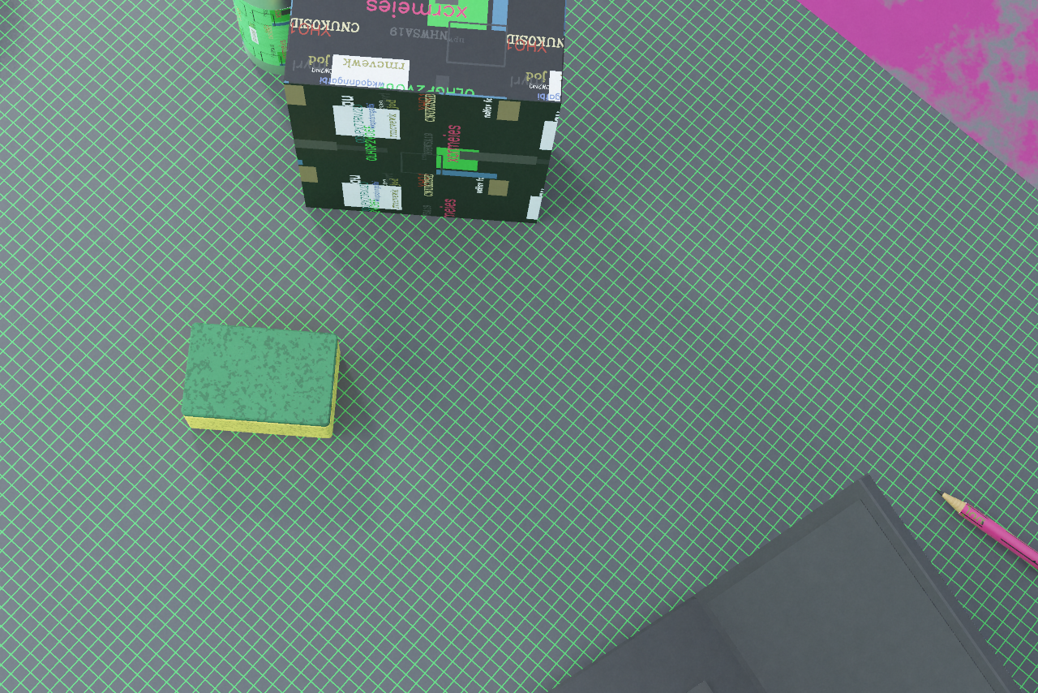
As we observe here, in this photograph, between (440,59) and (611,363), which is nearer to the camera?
(440,59)

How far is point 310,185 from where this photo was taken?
109.0 centimetres

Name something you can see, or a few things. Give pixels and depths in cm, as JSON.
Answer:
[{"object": "box", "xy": [426, 104], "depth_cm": 95.5}]

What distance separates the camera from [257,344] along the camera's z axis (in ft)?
3.482

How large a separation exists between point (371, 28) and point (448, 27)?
0.043 metres

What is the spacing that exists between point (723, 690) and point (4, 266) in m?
0.547

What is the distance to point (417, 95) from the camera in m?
0.944

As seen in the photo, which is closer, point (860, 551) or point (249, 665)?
point (860, 551)

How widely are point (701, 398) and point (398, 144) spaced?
0.270 m

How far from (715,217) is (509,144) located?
0.203 metres

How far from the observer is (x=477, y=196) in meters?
1.094

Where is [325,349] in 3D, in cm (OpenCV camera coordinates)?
(-12.4, 0.2, 106.3)

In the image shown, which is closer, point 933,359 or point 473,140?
point 473,140

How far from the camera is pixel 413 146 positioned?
1017 mm

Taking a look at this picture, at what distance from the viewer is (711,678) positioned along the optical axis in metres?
1.050

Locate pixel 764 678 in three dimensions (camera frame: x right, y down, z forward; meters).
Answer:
(0.153, 0.207, 1.037)

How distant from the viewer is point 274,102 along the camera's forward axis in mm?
1150

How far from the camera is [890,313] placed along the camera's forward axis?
1.136 m
